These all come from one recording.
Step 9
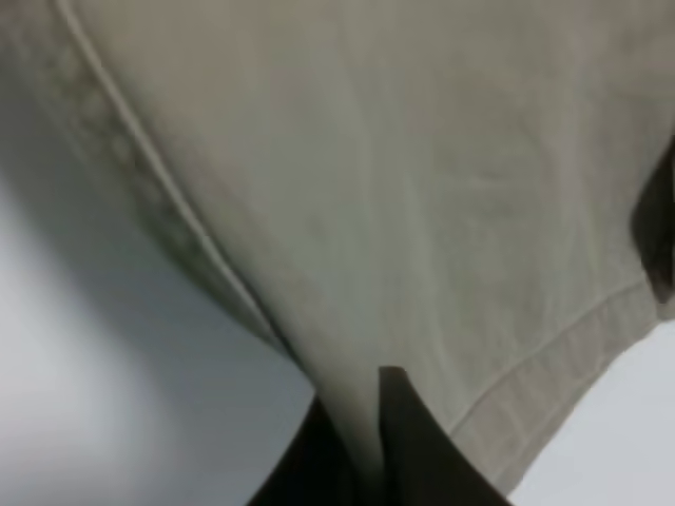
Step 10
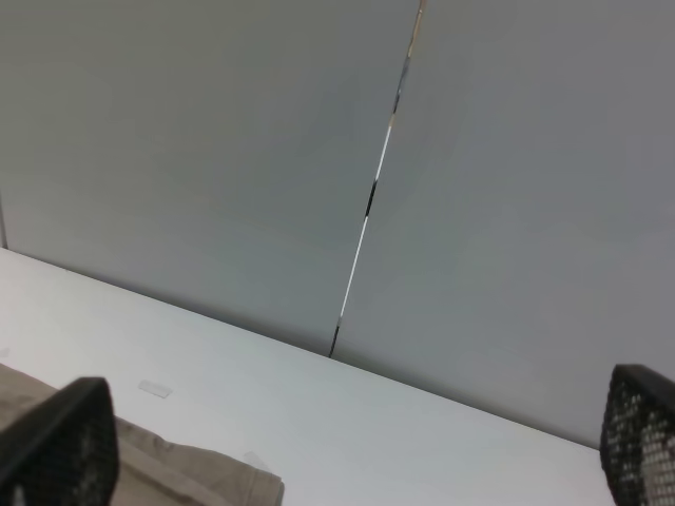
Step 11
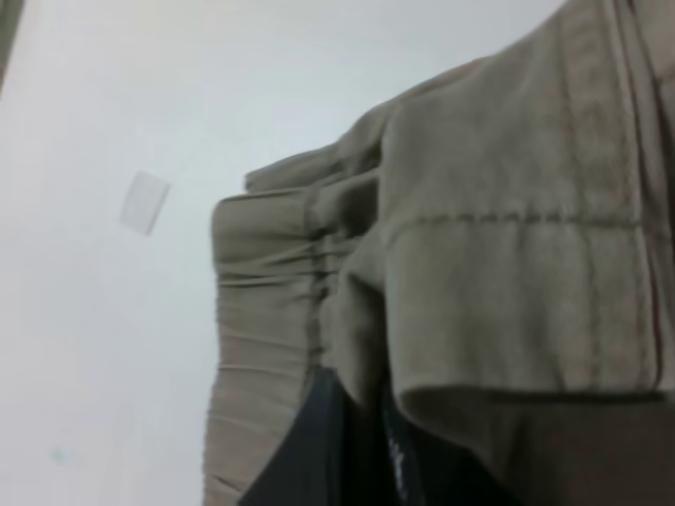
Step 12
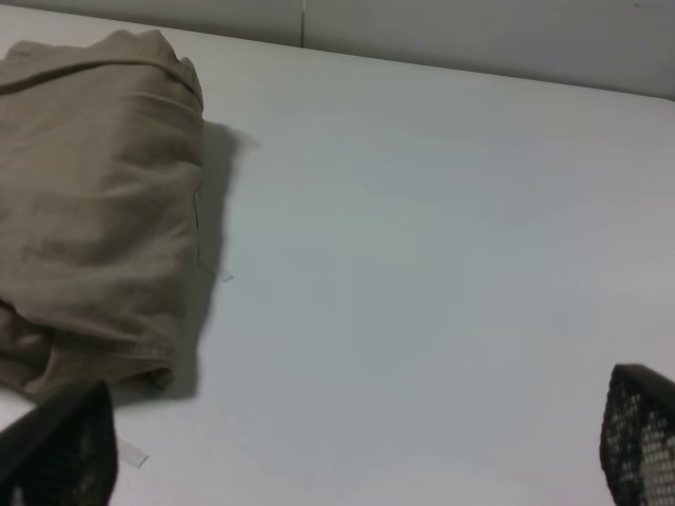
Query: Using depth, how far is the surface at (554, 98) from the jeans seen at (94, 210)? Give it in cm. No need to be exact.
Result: Best guess: 46 cm.
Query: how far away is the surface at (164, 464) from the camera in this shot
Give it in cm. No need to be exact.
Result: Approximately 36 cm.
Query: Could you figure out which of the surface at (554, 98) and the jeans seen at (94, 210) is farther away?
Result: The more distant is the surface at (554, 98).
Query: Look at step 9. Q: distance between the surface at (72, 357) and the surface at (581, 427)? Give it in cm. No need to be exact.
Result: I'd say 18 cm.
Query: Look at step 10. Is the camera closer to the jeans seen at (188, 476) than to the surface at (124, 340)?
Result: yep
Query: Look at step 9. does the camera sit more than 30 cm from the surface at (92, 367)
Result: nope
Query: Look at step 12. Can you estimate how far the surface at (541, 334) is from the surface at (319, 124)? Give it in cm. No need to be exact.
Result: Looks like 27 cm.
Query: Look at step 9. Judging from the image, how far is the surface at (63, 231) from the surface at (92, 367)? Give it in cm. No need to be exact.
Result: Somewhere around 3 cm.
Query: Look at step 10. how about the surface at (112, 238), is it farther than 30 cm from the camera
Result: yep
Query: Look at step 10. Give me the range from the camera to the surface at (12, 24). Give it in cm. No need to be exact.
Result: About 59 cm.
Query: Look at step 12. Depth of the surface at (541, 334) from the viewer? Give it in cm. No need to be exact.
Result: The depth is 45 cm.
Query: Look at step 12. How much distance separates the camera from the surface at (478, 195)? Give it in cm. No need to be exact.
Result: Approximately 54 cm.
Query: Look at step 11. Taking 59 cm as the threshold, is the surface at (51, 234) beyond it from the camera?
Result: nope
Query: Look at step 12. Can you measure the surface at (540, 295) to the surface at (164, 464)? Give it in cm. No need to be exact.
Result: Best guess: 28 cm.
